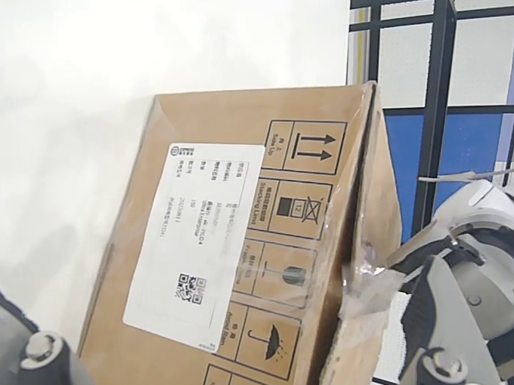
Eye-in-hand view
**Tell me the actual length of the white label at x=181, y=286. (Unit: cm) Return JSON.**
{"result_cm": 12.6}

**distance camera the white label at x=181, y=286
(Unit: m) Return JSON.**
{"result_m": 0.222}

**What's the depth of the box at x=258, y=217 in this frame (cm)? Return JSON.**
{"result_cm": 21.0}

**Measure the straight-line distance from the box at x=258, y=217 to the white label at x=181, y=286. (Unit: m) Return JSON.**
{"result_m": 0.064}

